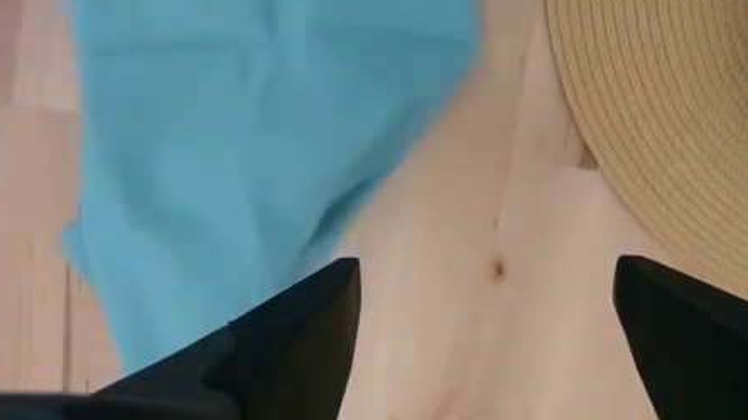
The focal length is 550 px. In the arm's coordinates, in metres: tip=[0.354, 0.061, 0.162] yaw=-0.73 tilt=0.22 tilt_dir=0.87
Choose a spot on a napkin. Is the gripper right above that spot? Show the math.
Napkin: pixel (274, 66)
Spot straight below the gripper: (469, 186)
Offset right in the picture ≈ -0.095 m
Offset up in the picture ≈ 0.058 m
Picture right, in the arm's axes = (cos(yaw), sin(yaw)) = (cos(-0.73), sin(-0.73)) = (0.745, -0.667)
Picture up, in the arm's axes = (-sin(yaw), cos(yaw)) = (0.667, 0.745)
Move = offset right × picture right + offset up × picture up = -0.095 × (0.745, -0.667) + 0.058 × (0.667, 0.745) = (-0.032, 0.107) m
New position = tip + move = (0.354, 0.061) + (-0.032, 0.107) = (0.322, 0.168) m
Distance to move = √((-0.032)² + 0.107²) = 0.112 m
Lined up (within 0.02 m)? 0.112 ≥ 0.02, so no
